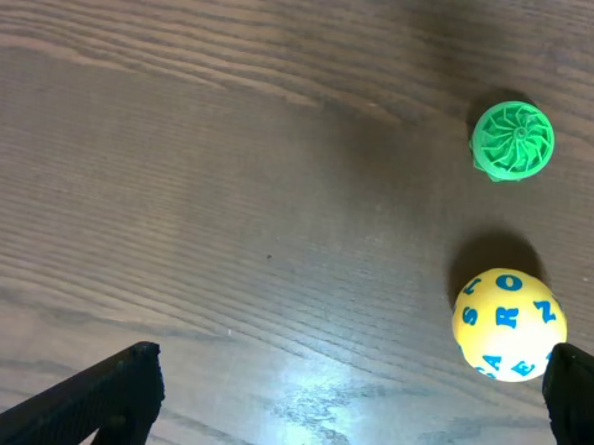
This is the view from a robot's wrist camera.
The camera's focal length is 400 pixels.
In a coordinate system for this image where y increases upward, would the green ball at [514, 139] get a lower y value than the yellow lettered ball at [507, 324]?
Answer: no
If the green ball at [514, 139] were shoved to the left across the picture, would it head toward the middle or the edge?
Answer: the middle
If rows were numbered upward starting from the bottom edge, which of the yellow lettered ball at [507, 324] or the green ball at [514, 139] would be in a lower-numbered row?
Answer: the yellow lettered ball
